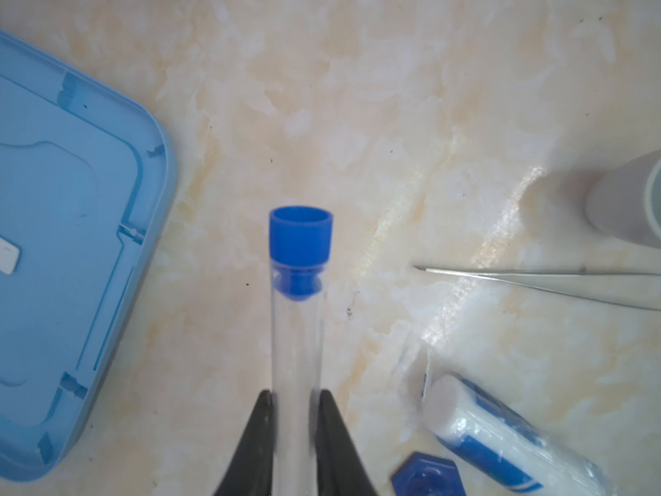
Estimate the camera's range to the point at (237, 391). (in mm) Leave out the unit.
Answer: 173
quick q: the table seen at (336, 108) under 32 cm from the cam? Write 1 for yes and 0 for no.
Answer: 1
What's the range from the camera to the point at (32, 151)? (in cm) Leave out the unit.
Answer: 15.3
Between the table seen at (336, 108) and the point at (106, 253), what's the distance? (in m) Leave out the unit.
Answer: 0.166
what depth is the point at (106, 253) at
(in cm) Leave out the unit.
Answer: 15.9
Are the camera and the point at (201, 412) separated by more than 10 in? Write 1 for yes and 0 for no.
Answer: 0
